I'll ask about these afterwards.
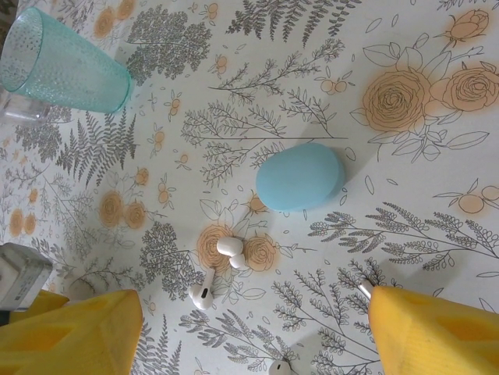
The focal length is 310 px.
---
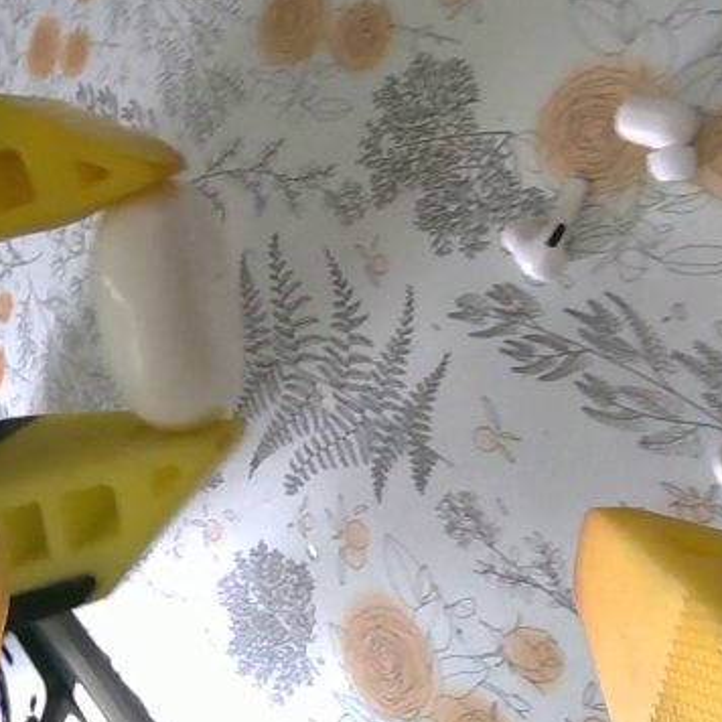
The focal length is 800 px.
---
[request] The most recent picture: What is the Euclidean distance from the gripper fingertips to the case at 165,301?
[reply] Distance from the claw tips to the case at 165,301 is estimated at 5.4 cm.
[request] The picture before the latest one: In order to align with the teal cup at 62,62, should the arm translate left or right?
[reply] Relative to the end effector, the teal cup at 62,62 falls on the left.
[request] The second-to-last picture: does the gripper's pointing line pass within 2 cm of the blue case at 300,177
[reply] no
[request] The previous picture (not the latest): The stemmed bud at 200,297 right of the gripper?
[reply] no
